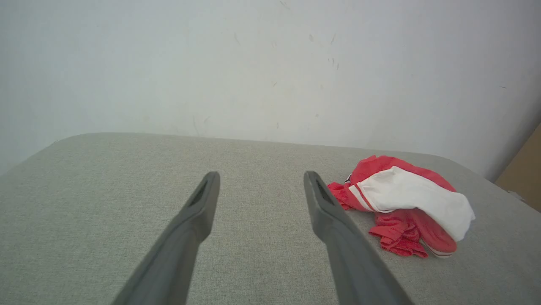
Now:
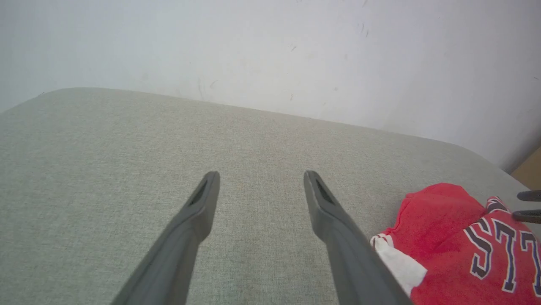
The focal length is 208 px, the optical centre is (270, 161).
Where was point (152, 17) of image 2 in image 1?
[150, 68]
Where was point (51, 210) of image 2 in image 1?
[73, 240]
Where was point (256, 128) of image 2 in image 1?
[242, 159]
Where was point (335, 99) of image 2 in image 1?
[317, 124]
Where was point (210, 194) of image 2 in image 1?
on the gripper
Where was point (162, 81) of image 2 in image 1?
[161, 121]
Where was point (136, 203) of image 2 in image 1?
[141, 231]
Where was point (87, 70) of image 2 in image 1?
[94, 116]
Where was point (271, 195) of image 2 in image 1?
[252, 216]
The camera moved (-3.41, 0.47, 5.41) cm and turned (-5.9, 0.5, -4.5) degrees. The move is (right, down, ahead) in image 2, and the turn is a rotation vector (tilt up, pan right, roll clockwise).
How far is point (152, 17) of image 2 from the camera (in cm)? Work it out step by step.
Match in image 1: (150, 68)
Lens distortion: too large to triangulate
Depth ≈ 48.9 cm
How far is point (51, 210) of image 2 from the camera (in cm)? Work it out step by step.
Match in image 1: (73, 240)
Lens distortion: too large to triangulate
Depth ≈ 18.3 cm
